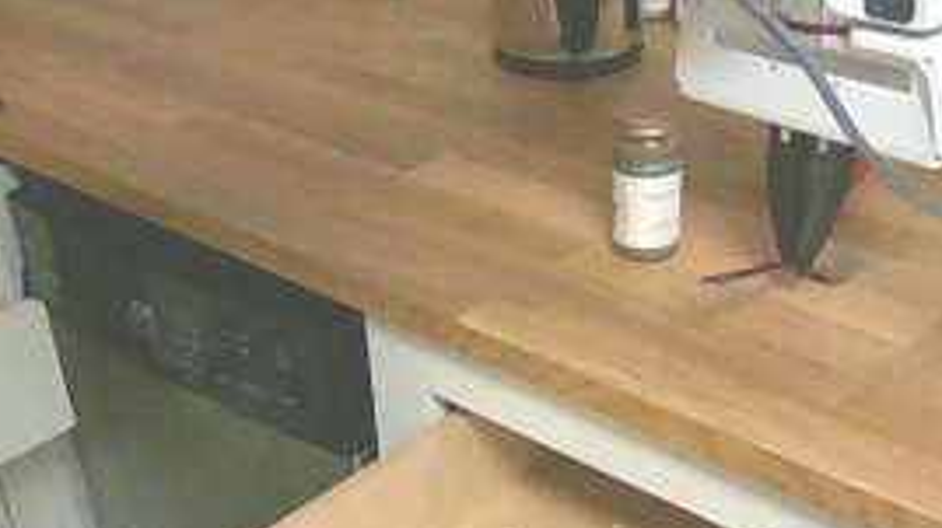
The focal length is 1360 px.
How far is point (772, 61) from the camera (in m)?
0.818
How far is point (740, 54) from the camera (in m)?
0.832
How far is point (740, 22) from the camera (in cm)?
82.4
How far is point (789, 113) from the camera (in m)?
0.822
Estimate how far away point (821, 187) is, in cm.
83.5
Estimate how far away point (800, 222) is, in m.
0.856
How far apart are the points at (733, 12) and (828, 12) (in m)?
0.084
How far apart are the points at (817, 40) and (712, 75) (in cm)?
9.1
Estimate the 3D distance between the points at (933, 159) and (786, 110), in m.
0.101
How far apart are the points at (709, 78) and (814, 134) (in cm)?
7.9
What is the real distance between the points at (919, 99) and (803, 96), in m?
0.077
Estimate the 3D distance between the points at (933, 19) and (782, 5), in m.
0.088
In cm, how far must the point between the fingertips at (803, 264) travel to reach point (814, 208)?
4.8
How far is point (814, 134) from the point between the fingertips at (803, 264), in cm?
9.3
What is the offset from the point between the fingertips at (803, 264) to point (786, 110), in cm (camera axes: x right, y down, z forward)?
-2.1, -8.8, -5.7
